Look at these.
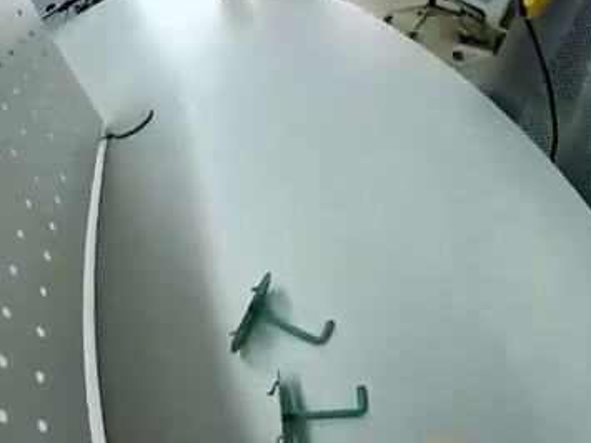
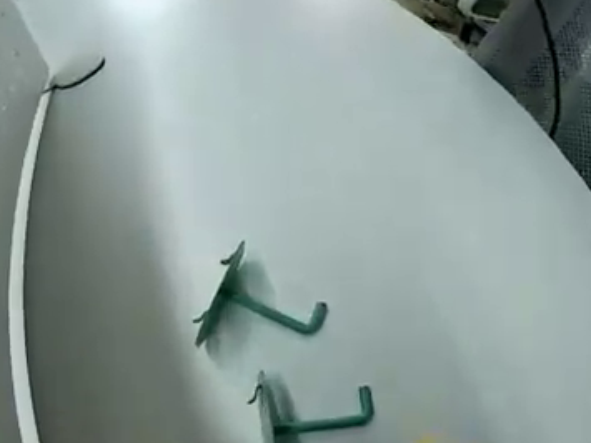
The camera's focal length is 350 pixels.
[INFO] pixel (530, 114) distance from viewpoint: 23.0 centimeters.
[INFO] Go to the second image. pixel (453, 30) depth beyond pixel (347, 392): 154.6 centimeters.
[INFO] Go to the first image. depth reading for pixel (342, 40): 37.3 centimeters.
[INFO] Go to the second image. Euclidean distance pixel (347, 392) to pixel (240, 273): 6.6 centimeters.
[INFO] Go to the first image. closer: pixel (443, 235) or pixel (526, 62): Pixel (443, 235).
